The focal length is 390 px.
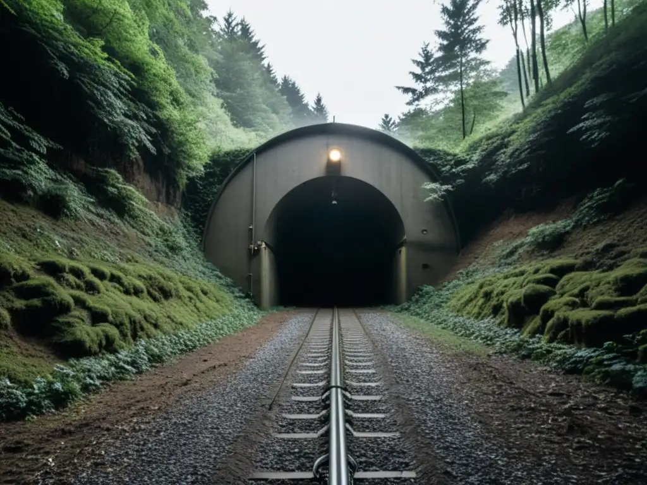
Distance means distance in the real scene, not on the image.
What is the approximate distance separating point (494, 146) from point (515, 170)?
83.8 inches

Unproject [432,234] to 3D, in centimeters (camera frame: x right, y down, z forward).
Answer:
(482, -35, 1744)

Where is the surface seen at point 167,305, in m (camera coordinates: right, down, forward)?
(-3.60, 1.45, 9.11)

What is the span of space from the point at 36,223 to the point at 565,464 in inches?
352

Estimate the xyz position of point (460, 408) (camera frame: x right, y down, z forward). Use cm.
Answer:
(148, 179, 425)

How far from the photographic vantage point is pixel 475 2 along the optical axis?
25344 millimetres

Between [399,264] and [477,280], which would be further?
[399,264]

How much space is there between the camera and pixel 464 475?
2838 mm

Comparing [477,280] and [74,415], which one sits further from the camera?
[477,280]

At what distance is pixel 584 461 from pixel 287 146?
1638 cm

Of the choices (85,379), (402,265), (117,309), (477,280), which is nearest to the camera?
(85,379)

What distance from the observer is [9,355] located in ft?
15.0

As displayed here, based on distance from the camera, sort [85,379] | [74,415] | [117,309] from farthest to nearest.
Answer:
1. [117,309]
2. [85,379]
3. [74,415]

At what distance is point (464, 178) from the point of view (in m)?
17.4

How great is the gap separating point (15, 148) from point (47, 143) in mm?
846

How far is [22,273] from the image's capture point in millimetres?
5777

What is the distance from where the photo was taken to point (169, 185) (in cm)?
1515

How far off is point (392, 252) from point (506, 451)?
18.2 m

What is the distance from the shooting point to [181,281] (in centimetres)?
1118

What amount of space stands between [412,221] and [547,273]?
9.10 metres

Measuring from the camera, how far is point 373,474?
9.39 feet

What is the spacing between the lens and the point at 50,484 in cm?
277

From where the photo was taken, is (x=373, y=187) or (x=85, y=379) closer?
(x=85, y=379)
